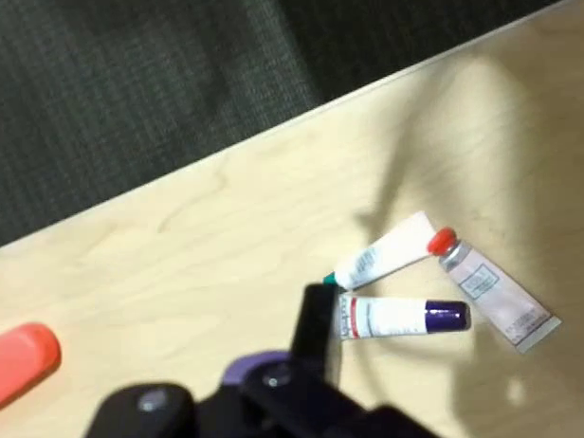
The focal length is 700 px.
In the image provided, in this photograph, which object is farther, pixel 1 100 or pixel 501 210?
pixel 1 100

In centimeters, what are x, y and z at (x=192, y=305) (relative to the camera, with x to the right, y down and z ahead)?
(-5.9, 5.3, 43.6)

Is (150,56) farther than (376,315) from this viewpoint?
Yes

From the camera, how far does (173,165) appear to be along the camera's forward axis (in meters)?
1.33

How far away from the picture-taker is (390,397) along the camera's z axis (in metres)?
0.40

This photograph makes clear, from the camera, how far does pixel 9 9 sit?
1.37m

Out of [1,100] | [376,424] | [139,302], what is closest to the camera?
[376,424]

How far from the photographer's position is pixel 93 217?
451 millimetres

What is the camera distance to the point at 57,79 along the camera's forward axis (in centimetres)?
137.3

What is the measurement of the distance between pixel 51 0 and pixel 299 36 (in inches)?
18.29

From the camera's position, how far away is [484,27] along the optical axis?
3.568 ft

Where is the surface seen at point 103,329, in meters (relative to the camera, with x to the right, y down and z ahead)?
(-0.117, 0.071, 0.464)

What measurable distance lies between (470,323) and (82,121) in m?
1.14

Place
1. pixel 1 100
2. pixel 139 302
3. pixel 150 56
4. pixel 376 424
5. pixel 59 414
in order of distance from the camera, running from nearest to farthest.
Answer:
pixel 376 424
pixel 139 302
pixel 59 414
pixel 150 56
pixel 1 100

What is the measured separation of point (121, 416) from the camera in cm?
10.7

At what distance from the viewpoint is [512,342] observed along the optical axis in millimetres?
365

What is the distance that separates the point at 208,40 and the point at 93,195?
38.6cm

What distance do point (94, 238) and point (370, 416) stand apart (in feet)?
1.25

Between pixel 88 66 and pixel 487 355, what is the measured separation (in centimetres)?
113.3

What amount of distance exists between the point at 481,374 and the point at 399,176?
0.12 m

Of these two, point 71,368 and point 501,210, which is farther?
point 71,368

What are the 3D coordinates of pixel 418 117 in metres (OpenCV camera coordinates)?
(0.067, -0.054, 0.362)

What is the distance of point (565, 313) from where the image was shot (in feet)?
1.15
